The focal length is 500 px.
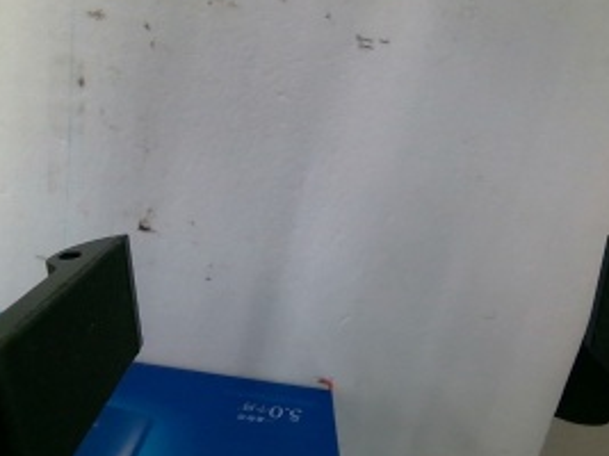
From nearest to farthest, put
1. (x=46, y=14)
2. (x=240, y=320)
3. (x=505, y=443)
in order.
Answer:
(x=46, y=14) → (x=240, y=320) → (x=505, y=443)

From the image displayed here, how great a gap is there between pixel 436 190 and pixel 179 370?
174 millimetres

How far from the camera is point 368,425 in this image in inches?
11.64

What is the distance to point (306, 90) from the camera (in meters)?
0.245

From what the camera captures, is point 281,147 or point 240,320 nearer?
point 281,147

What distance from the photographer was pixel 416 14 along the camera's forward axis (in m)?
0.238

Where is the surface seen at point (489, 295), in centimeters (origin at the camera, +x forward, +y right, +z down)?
(27.7, 10.5, 3.8)

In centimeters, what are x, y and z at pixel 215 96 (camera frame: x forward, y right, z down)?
(24.5, -4.3, -6.4)

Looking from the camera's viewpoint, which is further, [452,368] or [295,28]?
[452,368]

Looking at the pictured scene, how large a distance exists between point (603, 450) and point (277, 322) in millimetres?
1146

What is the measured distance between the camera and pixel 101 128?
0.247 metres

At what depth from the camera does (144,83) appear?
0.242 m

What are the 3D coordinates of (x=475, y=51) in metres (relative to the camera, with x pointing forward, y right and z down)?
(0.243, 0.084, -0.087)

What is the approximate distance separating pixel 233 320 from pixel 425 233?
115mm

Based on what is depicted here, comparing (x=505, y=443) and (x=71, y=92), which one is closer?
(x=71, y=92)

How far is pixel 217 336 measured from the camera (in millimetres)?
277

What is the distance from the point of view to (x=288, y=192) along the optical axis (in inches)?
10.15

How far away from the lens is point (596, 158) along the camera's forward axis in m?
0.259

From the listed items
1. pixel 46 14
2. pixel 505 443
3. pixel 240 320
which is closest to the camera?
pixel 46 14

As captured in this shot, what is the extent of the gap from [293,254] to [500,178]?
0.117 meters

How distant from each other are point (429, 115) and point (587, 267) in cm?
12.8

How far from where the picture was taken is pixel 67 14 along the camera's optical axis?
233 mm
